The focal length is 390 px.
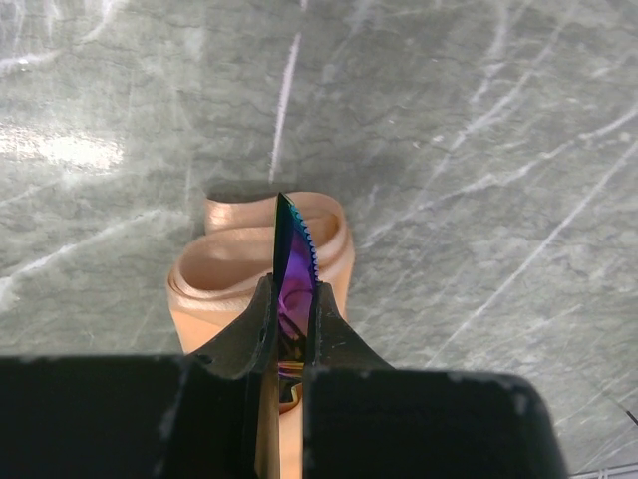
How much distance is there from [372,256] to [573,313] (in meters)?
0.193

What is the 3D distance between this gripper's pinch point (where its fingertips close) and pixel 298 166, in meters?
0.061

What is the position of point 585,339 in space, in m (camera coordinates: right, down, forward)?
(0.226, 0.082, 0.325)

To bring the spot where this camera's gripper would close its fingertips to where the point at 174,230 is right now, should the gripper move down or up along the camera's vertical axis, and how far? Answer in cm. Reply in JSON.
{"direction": "up", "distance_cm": 2.3}

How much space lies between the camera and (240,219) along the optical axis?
0.177 metres

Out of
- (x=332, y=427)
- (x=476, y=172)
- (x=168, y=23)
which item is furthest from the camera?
(x=476, y=172)

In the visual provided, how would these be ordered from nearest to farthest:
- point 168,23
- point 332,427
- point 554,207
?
1. point 332,427
2. point 168,23
3. point 554,207

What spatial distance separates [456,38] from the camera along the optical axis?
16.9 cm

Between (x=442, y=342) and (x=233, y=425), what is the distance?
0.820 feet

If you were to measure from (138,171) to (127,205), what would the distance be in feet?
0.055

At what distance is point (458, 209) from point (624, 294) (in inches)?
7.71

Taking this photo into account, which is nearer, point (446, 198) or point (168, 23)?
point (168, 23)

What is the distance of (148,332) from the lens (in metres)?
0.207

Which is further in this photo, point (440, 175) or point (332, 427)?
point (440, 175)

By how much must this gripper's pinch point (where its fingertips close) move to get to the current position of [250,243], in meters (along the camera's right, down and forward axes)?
(-0.024, -0.017, 0.027)

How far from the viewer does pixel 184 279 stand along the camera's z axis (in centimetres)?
16.5

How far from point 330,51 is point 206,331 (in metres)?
0.127

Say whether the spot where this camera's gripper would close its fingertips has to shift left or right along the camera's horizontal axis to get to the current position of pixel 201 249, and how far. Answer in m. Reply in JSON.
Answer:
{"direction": "left", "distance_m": 0.046}

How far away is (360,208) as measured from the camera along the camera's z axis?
0.201m

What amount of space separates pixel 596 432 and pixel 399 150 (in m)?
0.447

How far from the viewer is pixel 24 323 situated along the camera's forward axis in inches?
7.31

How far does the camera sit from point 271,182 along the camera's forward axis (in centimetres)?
18.1

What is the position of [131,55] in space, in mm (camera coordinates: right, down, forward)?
(-68, -68, 142)

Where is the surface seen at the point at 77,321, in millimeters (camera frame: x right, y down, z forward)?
(-120, 40, 193)

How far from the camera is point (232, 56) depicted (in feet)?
0.494

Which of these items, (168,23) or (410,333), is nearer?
(168,23)

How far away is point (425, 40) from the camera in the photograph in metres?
0.166
